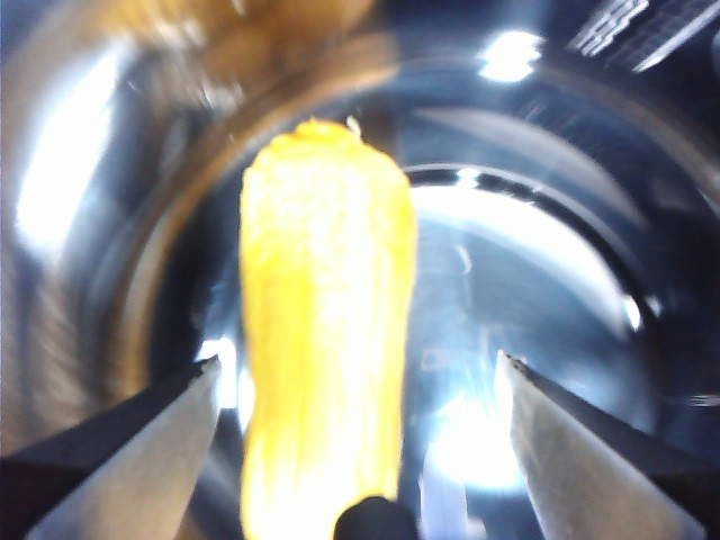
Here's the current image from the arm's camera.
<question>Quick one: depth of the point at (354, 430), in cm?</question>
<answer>11.0 centimetres</answer>
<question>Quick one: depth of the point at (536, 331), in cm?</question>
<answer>17.8 centimetres</answer>
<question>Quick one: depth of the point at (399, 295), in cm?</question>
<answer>12.7 centimetres</answer>
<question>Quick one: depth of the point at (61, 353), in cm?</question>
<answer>14.2 centimetres</answer>
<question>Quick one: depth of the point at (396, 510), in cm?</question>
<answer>8.4 centimetres</answer>
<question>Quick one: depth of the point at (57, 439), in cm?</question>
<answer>6.9 centimetres</answer>
